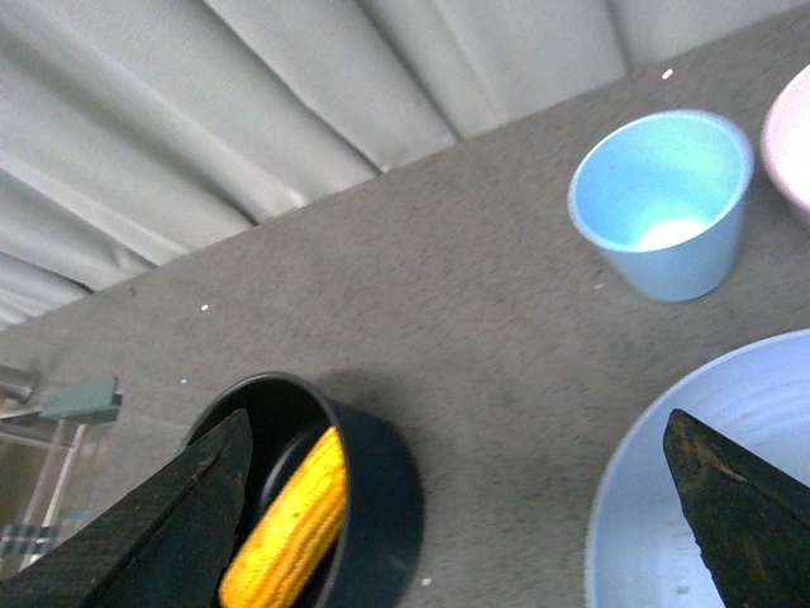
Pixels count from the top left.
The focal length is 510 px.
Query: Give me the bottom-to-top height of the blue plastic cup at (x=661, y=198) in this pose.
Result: 0.085 m.
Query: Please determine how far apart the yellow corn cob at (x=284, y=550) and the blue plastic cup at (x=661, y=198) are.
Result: 0.312 m.
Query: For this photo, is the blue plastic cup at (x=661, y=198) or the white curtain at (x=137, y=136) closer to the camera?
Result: The blue plastic cup.
